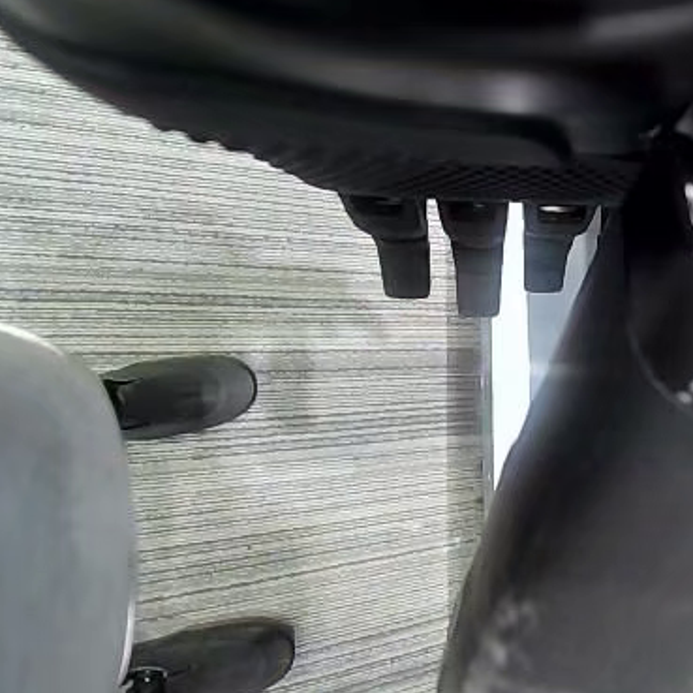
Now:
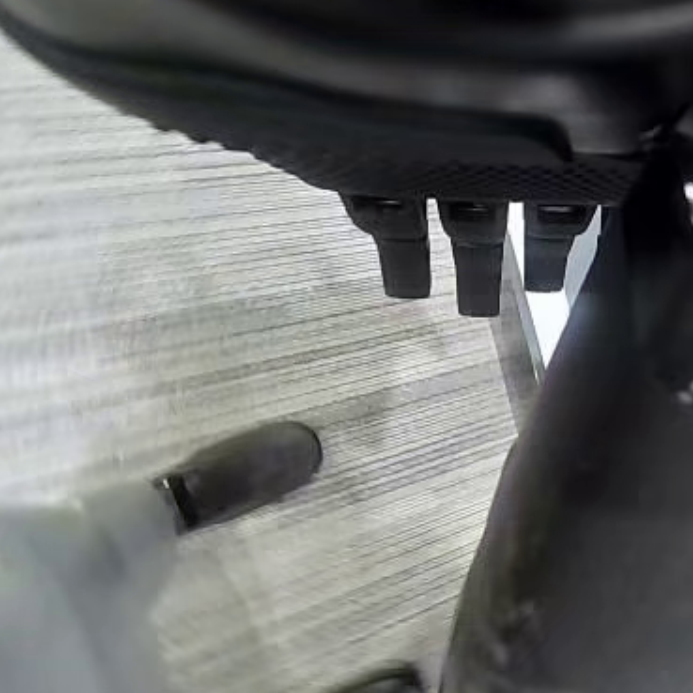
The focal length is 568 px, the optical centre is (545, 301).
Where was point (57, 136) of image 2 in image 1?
hidden
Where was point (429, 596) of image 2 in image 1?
[323, 557]
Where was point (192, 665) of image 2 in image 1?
hidden
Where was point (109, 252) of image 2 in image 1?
[100, 153]
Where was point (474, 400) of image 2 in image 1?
[413, 382]
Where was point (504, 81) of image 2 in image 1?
on the gripper
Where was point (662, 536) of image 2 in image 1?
on the gripper
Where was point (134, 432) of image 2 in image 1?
[75, 331]
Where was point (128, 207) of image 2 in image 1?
hidden
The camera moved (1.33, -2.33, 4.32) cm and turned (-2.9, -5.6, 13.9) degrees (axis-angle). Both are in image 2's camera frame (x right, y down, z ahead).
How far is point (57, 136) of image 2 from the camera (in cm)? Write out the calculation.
Match in image 1: hidden, so can't triangulate
Estimated depth ≈ 52.3 cm
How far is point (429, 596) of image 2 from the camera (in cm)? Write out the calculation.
Match in image 1: (323, 557)
Lens distortion: small
Without the rotation = (323, 557) rotated by (2.9, 5.6, -13.9) degrees = (449, 554)
Shift in y = 554 - 596 = -42 px
Pixels from centre = 554 - 301 = 253 px
Depth = (focal length * move down - pixels from centre * move ahead) / shift = (568 * (-2.33) - 253 * 4.32) / (-42) = (-1323.44 - 1092.96) / (-42) = -2416.4 / (-42) = 57.5 cm
